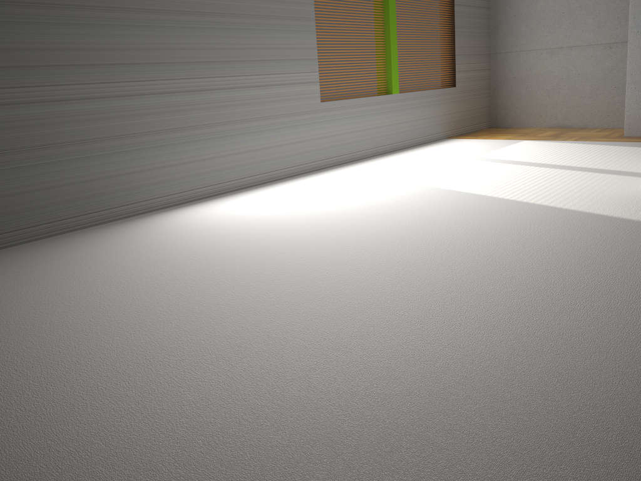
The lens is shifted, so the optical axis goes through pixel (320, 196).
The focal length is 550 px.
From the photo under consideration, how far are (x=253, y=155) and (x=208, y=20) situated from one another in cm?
117

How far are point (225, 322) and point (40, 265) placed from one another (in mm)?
1462

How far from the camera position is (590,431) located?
135cm

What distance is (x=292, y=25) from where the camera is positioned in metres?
5.09

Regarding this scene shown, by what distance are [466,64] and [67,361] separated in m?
6.90

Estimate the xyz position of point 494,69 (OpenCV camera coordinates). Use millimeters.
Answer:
(2587, -1883, 8211)

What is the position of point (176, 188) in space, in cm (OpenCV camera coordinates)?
(-112, -6, 430)

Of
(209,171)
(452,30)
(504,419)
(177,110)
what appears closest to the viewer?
(504,419)

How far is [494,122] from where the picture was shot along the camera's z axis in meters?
8.38

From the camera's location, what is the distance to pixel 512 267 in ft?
8.14

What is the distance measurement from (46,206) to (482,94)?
20.8 feet

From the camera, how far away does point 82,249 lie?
3266 mm

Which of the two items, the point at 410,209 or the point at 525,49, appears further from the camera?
the point at 525,49

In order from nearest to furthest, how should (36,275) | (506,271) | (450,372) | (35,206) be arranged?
(450,372) < (506,271) < (36,275) < (35,206)

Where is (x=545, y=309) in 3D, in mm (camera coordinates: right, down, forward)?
(829, 416, 2039)

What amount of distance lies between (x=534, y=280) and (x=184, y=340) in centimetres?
143

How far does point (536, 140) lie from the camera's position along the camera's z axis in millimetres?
6617

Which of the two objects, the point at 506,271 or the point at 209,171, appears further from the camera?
the point at 209,171

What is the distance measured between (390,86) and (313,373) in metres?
5.10

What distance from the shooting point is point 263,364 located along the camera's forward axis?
178 centimetres

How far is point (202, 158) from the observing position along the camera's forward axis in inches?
176

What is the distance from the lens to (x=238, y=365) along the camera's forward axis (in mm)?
1784

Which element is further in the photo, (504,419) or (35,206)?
(35,206)
